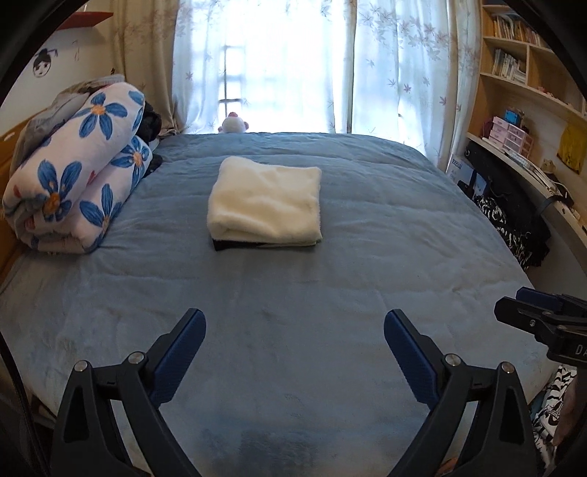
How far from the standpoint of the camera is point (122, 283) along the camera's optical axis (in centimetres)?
43.5

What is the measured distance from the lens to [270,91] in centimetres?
110.2

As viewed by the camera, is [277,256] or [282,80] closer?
[277,256]

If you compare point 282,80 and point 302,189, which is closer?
point 302,189

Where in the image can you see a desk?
(517, 165)

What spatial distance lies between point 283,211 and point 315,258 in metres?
0.135

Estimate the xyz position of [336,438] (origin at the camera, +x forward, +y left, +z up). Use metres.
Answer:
(0.245, -0.066, -0.279)

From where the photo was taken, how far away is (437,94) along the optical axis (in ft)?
3.012

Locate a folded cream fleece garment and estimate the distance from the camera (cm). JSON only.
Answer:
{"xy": [265, 200], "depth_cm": 54.8}

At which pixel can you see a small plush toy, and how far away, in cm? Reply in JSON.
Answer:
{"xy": [233, 123], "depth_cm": 120.8}

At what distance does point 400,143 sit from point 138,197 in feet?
4.737

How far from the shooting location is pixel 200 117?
45.80 inches

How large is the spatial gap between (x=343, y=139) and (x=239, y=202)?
906mm

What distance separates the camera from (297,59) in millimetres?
938

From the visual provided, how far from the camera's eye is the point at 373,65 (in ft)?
2.955

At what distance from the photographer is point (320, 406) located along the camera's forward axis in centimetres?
28.8

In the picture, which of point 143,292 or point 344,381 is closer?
point 344,381

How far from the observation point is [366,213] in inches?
26.26

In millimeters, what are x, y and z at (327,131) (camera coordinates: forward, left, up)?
(1260, -215, 729)

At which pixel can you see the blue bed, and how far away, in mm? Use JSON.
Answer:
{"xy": [367, 264], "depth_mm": 519}

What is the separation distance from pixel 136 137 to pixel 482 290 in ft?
4.492
